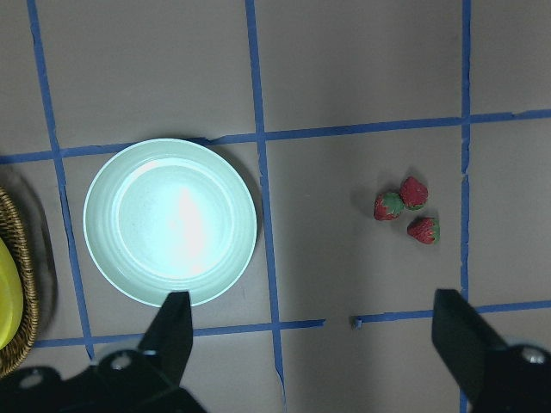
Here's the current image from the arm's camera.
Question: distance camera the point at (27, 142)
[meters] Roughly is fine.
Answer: Roughly 0.46 meters.

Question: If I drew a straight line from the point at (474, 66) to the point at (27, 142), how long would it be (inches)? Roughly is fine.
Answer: Approximately 20 inches.

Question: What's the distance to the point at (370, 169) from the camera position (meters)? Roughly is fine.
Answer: The camera is 0.47 meters from the point at (370, 169).

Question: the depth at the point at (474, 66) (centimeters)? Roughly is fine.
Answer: Approximately 46 centimeters.

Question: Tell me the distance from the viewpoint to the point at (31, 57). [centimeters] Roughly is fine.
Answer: Looks like 45 centimeters.

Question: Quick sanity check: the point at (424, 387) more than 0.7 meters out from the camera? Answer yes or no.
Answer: no

